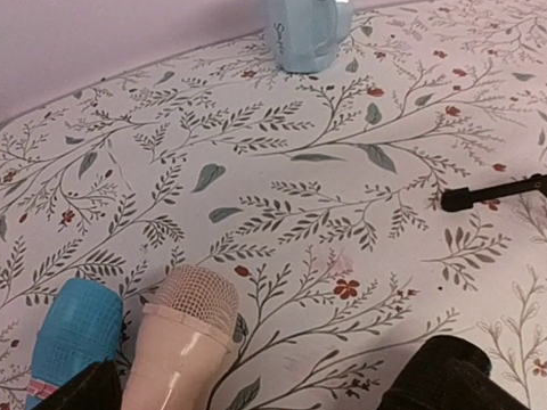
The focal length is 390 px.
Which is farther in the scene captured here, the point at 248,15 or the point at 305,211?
the point at 248,15

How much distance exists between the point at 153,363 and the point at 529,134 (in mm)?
339

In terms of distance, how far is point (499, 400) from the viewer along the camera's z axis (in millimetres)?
68

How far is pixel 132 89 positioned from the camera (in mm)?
386

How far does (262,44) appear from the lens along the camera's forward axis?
16.52 inches

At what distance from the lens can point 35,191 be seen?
0.982 ft

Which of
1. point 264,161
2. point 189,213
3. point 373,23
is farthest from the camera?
point 373,23

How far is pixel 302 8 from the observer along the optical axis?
29.8 centimetres

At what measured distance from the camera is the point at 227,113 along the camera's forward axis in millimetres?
340

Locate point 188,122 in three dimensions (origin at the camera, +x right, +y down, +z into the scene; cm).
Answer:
(-7.6, -7.4, 33.7)

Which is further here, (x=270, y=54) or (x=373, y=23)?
(x=373, y=23)

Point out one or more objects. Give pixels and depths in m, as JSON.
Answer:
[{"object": "cream microphone", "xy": [190, 308], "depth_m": 0.173}]

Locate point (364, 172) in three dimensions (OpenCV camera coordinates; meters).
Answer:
(0.066, -0.024, 0.279)

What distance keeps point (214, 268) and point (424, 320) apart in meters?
0.13

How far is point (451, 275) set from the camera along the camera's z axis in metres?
0.22

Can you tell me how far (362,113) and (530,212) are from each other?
162 millimetres

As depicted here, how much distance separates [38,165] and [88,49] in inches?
6.65

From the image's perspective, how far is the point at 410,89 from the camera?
1.122ft
